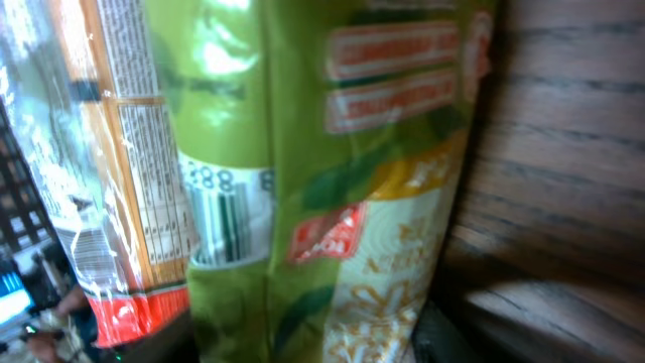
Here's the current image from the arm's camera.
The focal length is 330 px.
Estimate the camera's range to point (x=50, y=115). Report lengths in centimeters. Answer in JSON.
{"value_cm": 12.1}

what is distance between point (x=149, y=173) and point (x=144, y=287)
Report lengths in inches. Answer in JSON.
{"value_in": 2.6}

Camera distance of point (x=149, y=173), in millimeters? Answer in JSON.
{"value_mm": 138}

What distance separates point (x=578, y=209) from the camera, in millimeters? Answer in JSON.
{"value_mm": 63}

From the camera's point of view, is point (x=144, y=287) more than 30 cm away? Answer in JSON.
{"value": false}

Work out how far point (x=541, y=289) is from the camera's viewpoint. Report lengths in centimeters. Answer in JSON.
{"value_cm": 7.2}

